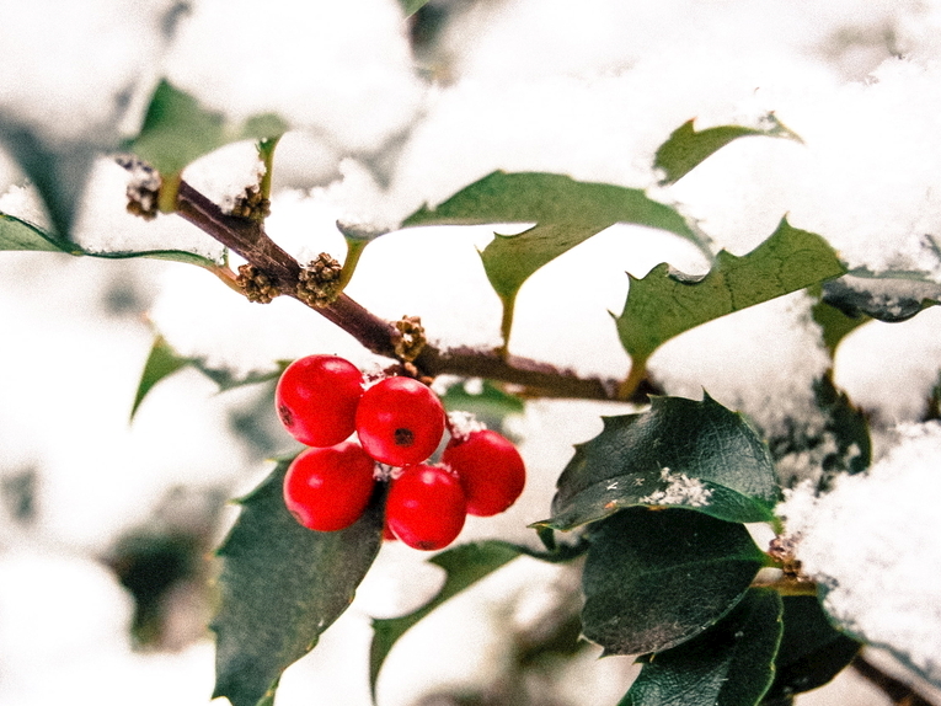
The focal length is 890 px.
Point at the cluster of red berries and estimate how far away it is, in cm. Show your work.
Position in the image: (394, 443)
Endpoints: (274, 406), (509, 504)
Apparent size = sqrt((509 - 274)^2 + (504 - 406)^2) = 255 px
Actual size ≈ 2.6 cm
Depth = focal length * actual size / apparent size = 890 * 2.6 / 255 = 9.1 cm
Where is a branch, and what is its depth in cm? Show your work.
Position in the image: (374, 325)
Endpoints: (177, 208), (616, 397)
Apparent size = sqrt((616 - 177)^2 + (397 - 208)^2) = 478 px
Actual size ≈ 4.8 cm
Depth = focal length * actual size / apparent size = 890 * 4.8 / 478 = 8.9 cm
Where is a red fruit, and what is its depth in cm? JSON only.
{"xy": [319, 400], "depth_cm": 8.8}
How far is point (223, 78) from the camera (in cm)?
6.4
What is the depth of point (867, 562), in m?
0.077
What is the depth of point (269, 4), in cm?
7.1
